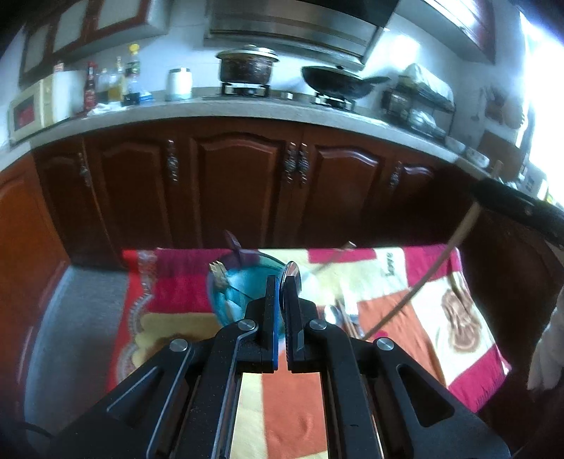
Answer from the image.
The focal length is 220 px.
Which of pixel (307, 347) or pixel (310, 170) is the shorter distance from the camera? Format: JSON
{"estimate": "pixel (307, 347)"}
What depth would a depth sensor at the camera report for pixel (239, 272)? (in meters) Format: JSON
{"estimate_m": 0.286}
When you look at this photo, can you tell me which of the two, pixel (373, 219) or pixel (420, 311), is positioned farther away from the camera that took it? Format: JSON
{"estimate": "pixel (373, 219)"}
